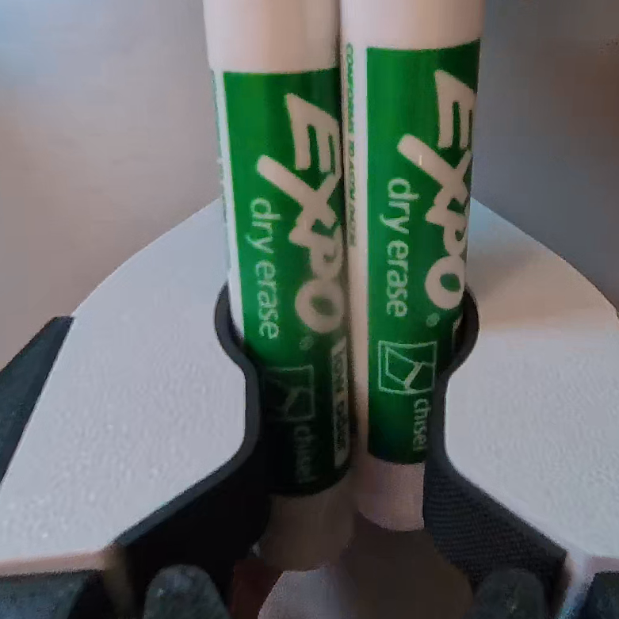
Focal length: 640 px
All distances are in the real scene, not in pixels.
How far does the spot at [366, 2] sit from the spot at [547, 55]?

About 9.2 centimetres.

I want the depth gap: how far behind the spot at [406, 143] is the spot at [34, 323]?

About 9.8 centimetres.

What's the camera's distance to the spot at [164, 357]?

About 8.8 centimetres.

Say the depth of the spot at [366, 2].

About 6.9 centimetres.

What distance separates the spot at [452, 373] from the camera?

About 8.5 centimetres.

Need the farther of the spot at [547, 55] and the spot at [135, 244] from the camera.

The spot at [135, 244].

